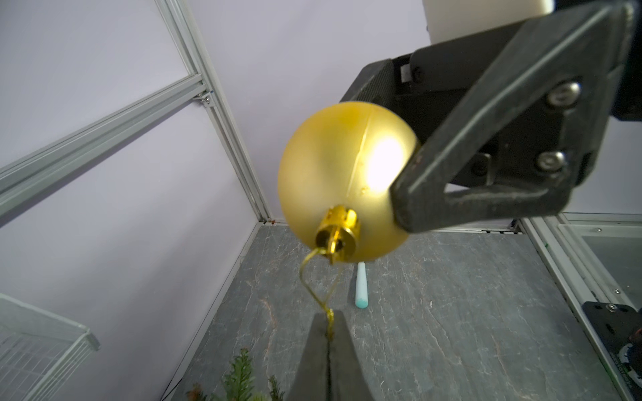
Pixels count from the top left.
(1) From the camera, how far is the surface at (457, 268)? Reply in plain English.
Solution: Maybe 49.7 cm.
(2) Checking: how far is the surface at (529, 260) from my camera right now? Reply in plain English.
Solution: The depth is 48.3 cm.
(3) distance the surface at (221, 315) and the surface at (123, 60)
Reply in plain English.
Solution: The distance is about 49.0 cm.
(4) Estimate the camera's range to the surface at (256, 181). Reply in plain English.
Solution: Roughly 66.7 cm.
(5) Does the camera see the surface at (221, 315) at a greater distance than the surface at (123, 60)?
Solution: Yes.
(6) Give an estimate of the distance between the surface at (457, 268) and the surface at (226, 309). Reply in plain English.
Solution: I get 52.7 cm.
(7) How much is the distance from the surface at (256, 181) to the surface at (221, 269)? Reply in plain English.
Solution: My estimate is 24.4 cm.
